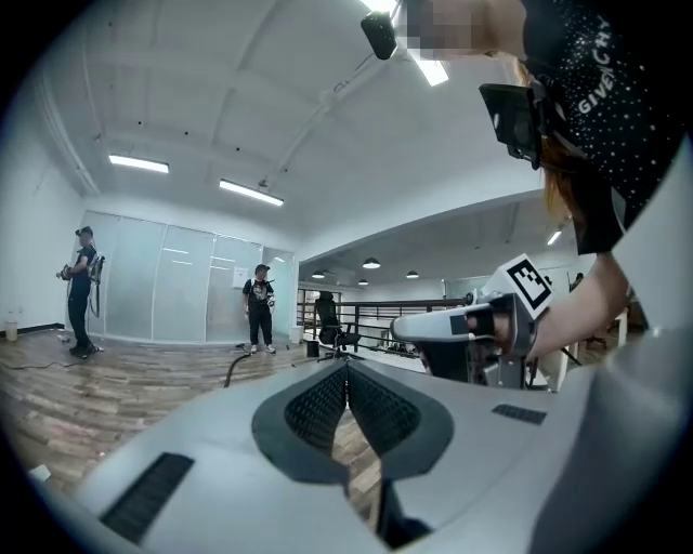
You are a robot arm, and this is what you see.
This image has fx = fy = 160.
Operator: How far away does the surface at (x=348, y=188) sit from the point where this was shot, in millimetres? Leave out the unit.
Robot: 3575
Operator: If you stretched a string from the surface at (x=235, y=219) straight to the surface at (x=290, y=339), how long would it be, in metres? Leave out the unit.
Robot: 3.403
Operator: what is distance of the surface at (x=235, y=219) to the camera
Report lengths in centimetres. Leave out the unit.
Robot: 351.5
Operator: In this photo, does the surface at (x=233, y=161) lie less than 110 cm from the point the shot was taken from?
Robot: no
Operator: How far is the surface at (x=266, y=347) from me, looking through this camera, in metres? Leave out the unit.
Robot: 3.068
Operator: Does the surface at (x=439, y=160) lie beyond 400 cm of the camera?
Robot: no
